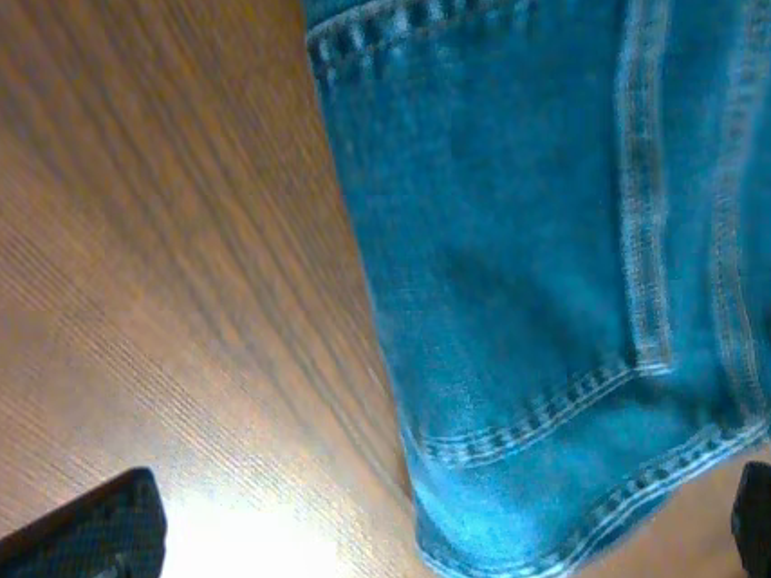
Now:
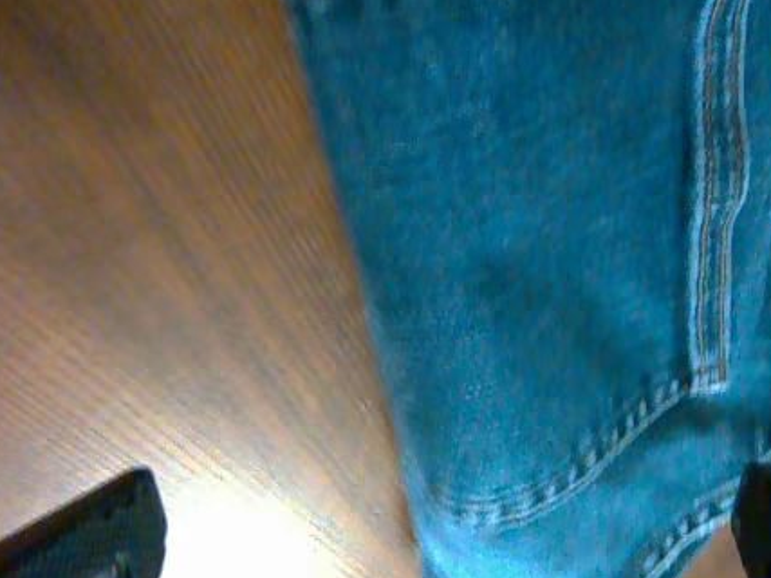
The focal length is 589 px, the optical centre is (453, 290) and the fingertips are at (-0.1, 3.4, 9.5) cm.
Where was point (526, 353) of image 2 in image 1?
[482, 322]
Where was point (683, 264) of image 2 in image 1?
[620, 264]
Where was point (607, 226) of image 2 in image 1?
[552, 232]
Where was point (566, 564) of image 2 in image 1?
[524, 502]
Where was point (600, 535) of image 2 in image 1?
[555, 482]
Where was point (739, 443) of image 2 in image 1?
[682, 417]
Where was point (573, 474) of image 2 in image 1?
[527, 425]
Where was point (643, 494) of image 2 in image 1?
[594, 452]
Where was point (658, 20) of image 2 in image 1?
[580, 80]
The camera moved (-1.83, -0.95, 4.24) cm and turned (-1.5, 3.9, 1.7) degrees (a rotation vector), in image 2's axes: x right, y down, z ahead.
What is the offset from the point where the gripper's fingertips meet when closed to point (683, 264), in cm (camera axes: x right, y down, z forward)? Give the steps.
Match in image 1: (620, 264)
Lens distortion: small
With the camera's turn undone = (620, 264) rotated by (1.5, -3.9, -1.7) degrees = (577, 245)
Disparity in x = 577 - 683 = -106 px
Pixels from centre = 577 - 453 = 124 px
Depth = (focal length * move right - pixels from centre * move ahead) / disparity = (589 * (-1.83) - 124 * 4.24) / (-106) = (-1077.87 - 525.76) / (-106) = -1603.63 / (-106) = 15.1 cm
Right of the camera = (x - centre x) * depth / focal length = (683 - 453) * 15.1 / 589 = 5.9 cm
Down from the camera = (y - centre y) * depth / focal length = (264 - 290) * 15.1 / 589 = -0.7 cm
From the fingertips = (right, down, depth) - fingertips = (5.9, -0.7, 15.1) - (-0.1, 3.4, 9.5) = (6.0, -4.1, 5.6) cm
If I closed now, would that point be between the fingertips? no
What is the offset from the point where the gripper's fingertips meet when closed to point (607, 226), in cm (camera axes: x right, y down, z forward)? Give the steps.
Match in image 1: (552, 232)
Lens distortion: small
With the camera's turn undone = (552, 232) rotated by (1.5, -3.9, -1.7) degrees = (509, 215)
Disparity in x = 509 - 607 = -98 px
Pixels from centre = 509 - 453 = 56 px
Depth = (focal length * move right - pixels from centre * move ahead) / disparity = (589 * (-1.83) - 56 * 4.24) / (-98) = (-1077.87 - 237.44) / (-98) = -1315.31 / (-98) = 13.4 cm
Right of the camera = (x - centre x) * depth / focal length = (607 - 453) * 13.4 / 589 = 3.5 cm
Down from the camera = (y - centre y) * depth / focal length = (226 - 290) * 13.4 / 589 = -1.5 cm
From the fingertips = (right, down, depth) - fingertips = (3.5, -1.5, 13.4) - (-0.1, 3.4, 9.5) = (3.6, -4.9, 3.9) cm
If I closed now, would that point be between the fingertips? no
